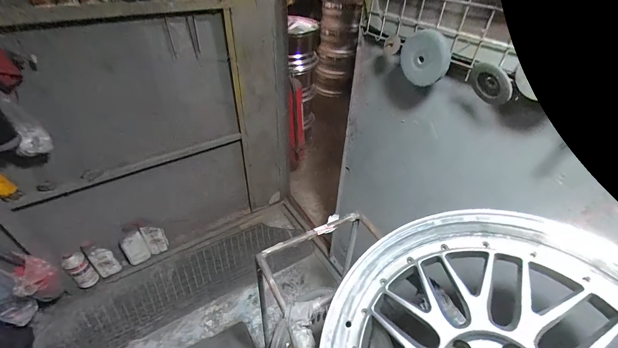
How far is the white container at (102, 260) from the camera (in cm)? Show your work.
Edges: (91, 246), (113, 275)
Real size ≈ 17.5 cm
Size in the image = sqrt((113 - 91)^2 + (275 - 246)^2) = 36 px
Focal length ≈ 280 px
Distance from the camera = focal length * real size / size in the image = 280 * 17.5 / 36 = 136.1 cm
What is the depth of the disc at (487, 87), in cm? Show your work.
Edges: (473, 65), (509, 101)
Real size ≈ 10.5 cm
Size in the image = sqrt((509 - 473)^2 + (101 - 65)^2) = 51 px
Distance from the camera = focal length * real size / size in the image = 280 * 10.5 / 51 = 57.6 cm
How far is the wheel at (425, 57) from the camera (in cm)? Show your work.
Edges: (426, 28), (426, 86)
Real size ≈ 14.2 cm
Size in the image = 86 - 28 = 58 px
Distance from the camera = focal length * real size / size in the image = 280 * 14.2 / 58 = 68.6 cm
